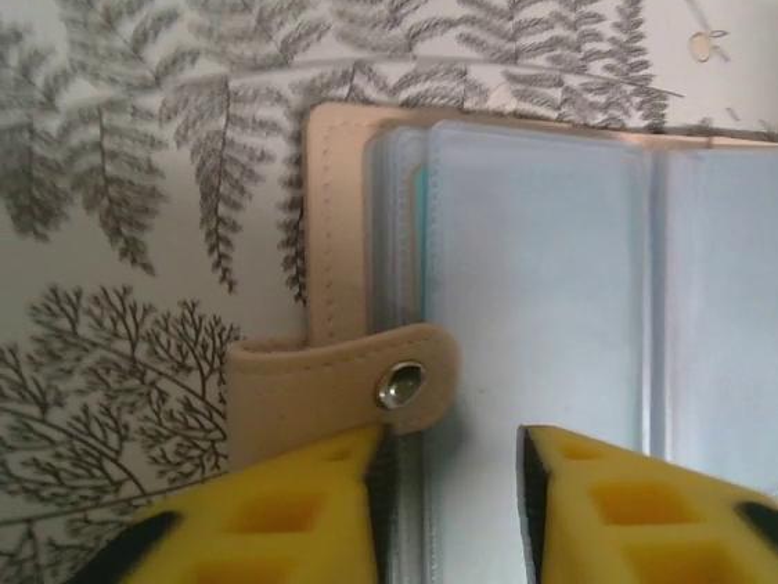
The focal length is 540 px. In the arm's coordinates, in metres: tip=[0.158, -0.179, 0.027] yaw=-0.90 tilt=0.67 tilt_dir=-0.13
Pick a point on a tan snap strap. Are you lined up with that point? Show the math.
Tan snap strap: pixel (338, 384)
Spot straight below the gripper: (428, 431)
Error right in the image ~ -0.020 m
Error up in the image ~ 0.013 m
Image right, in the arm's axes = (cos(yaw), sin(yaw)) = (cos(-0.90), sin(-0.90)) = (0.622, -0.783)
Image up, in the arm's axes = (-sin(yaw), cos(yaw)) = (0.783, 0.622)
Move = error right * image right + error up * image up = -0.020 * (0.622, -0.783) + 0.013 * (0.783, 0.622) = (-0.002, 0.024) m
New position = tip + move = (0.158, -0.179) + (-0.002, 0.024) = (0.156, -0.155) m
Length of the move = sqrt((-0.002)**2 + 0.024**2) = 0.024 m
Lined up (within 0.02 m)? 0.024 >= 0.02, so no
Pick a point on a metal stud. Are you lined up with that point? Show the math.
Metal stud: pixel (403, 386)
Spot straight below the gripper: (428, 431)
Error right in the image ~ -0.009 m
Error up in the image ~ 0.012 m
Image right, in the arm's axes = (cos(yaw), sin(yaw)) = (cos(-0.90), sin(-0.90)) = (0.622, -0.783)
Image up, in the arm's axes = (-sin(yaw), cos(yaw)) = (0.783, 0.622)
Move = error right * image right + error up * image up = -0.009 * (0.622, -0.783) + 0.012 * (0.783, 0.622) = (0.004, 0.015) m
New position = tip + move = (0.158, -0.179) + (0.004, 0.015) = (0.162, -0.164) m
Length of the move = sqrt(0.004**2 + 0.015**2) = 0.016 m
Lined up (within 0.02 m)? 0.016 < 0.02, so yes
